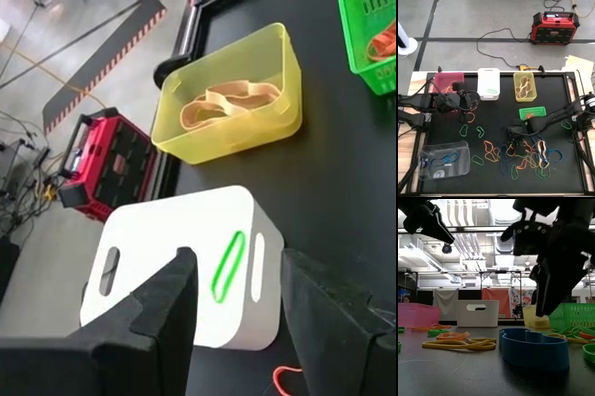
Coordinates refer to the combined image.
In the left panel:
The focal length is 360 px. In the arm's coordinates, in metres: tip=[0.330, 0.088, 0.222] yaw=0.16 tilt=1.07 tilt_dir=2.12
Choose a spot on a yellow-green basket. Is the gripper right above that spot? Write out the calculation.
Yellow-green basket: pixel (231, 99)
Spot straight below the gripper: (395, 369)
Error right in the picture ~ -0.102 m
Error up in the picture ~ 0.327 m
Picture right, in the arm's axes = (cos(yaw), sin(yaw)) = (cos(0.16), sin(0.16)) = (0.987, 0.159)
Picture up, in the arm's axes = (-sin(yaw), cos(yaw)) = (-0.159, 0.987)
Move = error right * picture right + error up * picture up = -0.102 * (0.987, 0.159) + 0.327 * (-0.159, 0.987) = (-0.153, 0.307) m
New position = tip + move = (0.330, 0.088) + (-0.153, 0.307) = (0.177, 0.395) m
Distance to move = sqrt((-0.153)**2 + 0.307**2) = 0.343 m
Lined up (within 0.02 m)? 0.343 >= 0.02, so no
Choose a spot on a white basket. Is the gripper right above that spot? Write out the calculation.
White basket: pixel (159, 237)
Spot straight below the gripper: (395, 369)
Error right in the picture ~ -0.214 m
Error up in the picture ~ 0.160 m
Picture right, in the arm's axes = (cos(yaw), sin(yaw)) = (cos(0.16), sin(0.16)) = (0.987, 0.159)
Picture up, in the arm's axes = (-sin(yaw), cos(yaw)) = (-0.159, 0.987)
Move = error right * picture right + error up * picture up = -0.214 * (0.987, 0.159) + 0.160 * (-0.159, 0.987) = (-0.237, 0.124) m
New position = tip + move = (0.330, 0.088) + (-0.237, 0.124) = (0.093, 0.212) m
Distance to move = sqrt((-0.237)**2 + 0.124**2) = 0.267 m
Lined up (within 0.02 m)? 0.267 >= 0.02, so no
